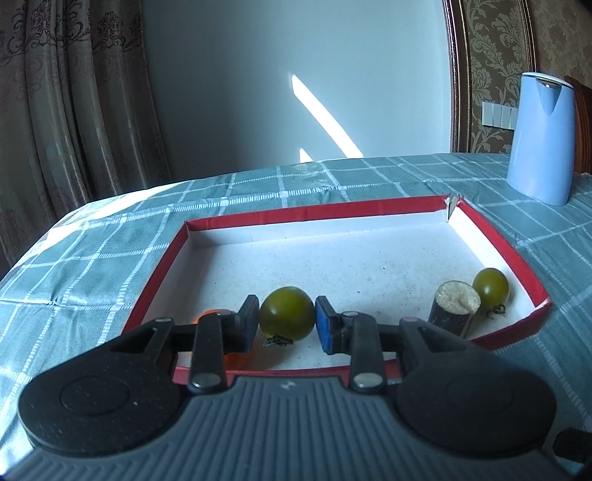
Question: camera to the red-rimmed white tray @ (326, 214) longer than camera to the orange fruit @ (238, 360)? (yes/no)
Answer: yes

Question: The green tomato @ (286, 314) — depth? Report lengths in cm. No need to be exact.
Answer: About 14 centimetres.

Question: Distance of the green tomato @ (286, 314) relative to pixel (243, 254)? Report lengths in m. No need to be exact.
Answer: 0.16 metres or so.

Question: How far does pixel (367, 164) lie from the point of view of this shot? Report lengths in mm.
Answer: Somewhere near 529 millimetres.

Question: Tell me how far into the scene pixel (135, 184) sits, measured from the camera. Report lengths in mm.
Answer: Pixel (135, 184) sits about 1036 millimetres away.

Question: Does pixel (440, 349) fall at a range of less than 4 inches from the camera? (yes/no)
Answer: yes

